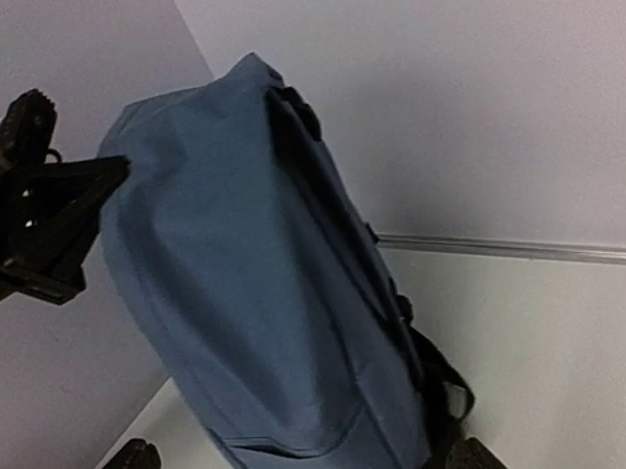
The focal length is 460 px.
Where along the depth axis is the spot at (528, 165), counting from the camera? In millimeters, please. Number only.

553

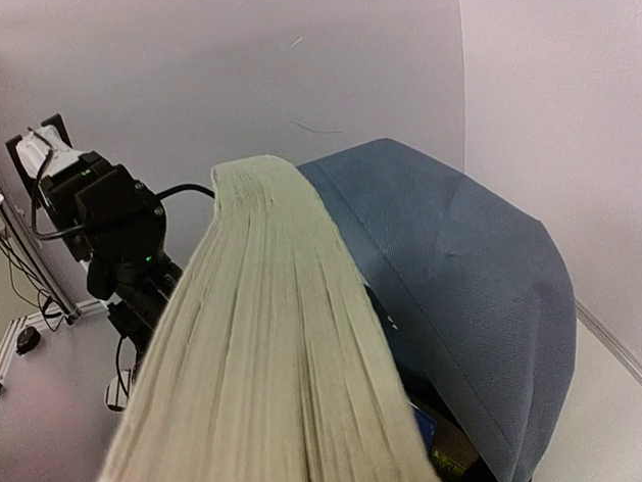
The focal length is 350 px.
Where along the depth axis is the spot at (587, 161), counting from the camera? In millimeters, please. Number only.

466

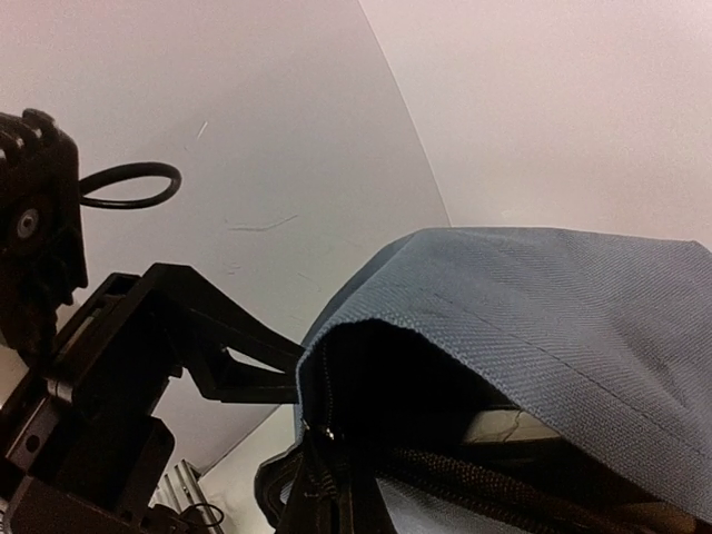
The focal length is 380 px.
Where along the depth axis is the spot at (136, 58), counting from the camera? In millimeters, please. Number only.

421

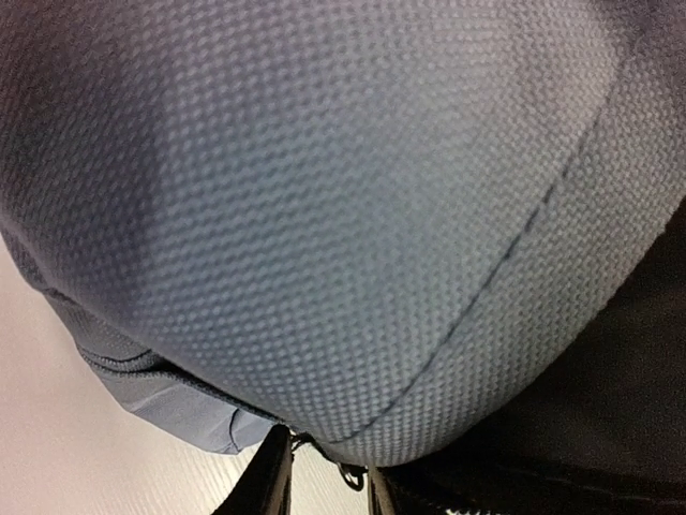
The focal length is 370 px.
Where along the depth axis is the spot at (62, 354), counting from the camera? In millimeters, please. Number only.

189

